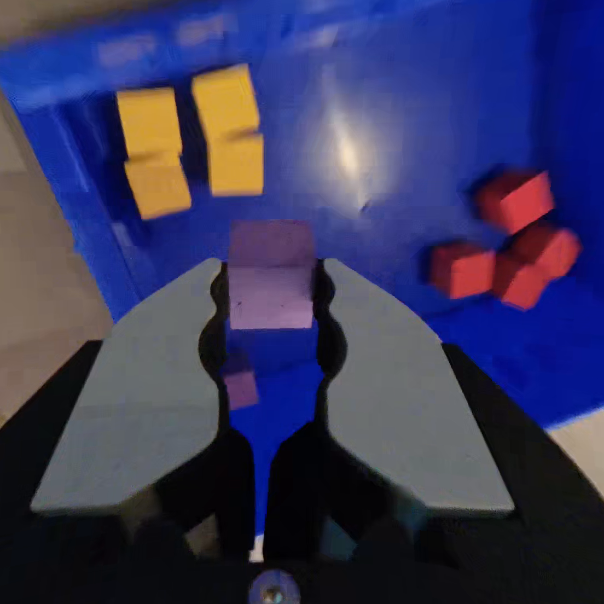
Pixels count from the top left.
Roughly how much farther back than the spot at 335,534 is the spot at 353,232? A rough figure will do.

about 6 inches

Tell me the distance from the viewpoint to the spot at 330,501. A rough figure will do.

about 3 inches

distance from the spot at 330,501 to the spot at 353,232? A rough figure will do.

about 8 inches

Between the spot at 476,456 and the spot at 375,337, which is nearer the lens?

the spot at 476,456

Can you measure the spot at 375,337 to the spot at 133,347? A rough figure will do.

about 2 inches

